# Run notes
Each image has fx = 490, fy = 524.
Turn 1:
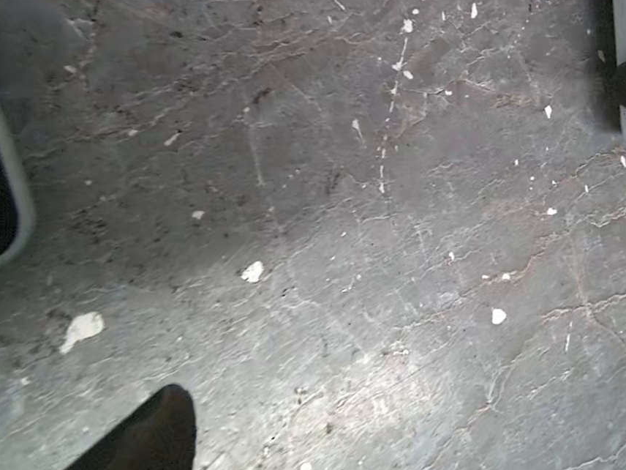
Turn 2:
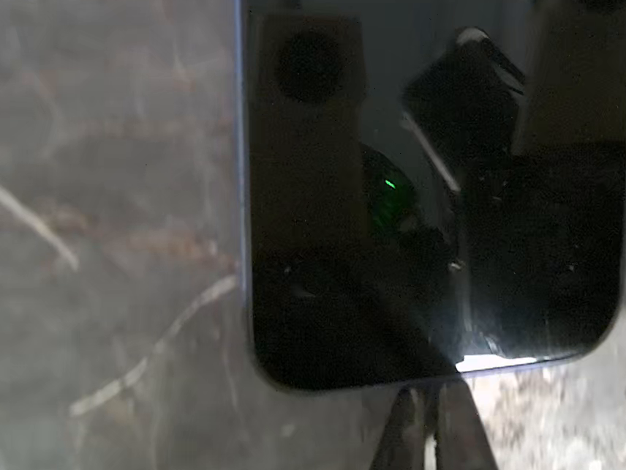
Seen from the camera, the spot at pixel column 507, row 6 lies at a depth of 8.1 centimetres.
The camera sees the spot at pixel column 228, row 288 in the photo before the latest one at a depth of 19.3 centimetres.
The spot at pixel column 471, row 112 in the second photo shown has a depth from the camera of 8.6 centimetres.
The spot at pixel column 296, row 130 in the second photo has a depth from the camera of 8.6 centimetres.
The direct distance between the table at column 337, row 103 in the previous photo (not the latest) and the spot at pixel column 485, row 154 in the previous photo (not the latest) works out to 7.4 centimetres.
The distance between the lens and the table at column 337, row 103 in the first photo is 19.6 centimetres.
